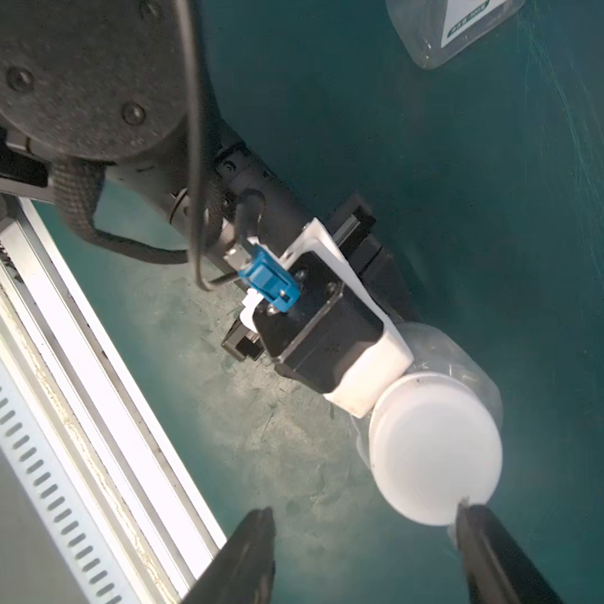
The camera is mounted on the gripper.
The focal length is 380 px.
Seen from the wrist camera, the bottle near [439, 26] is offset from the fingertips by 47 mm right.
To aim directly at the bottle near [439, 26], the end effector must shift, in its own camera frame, up.
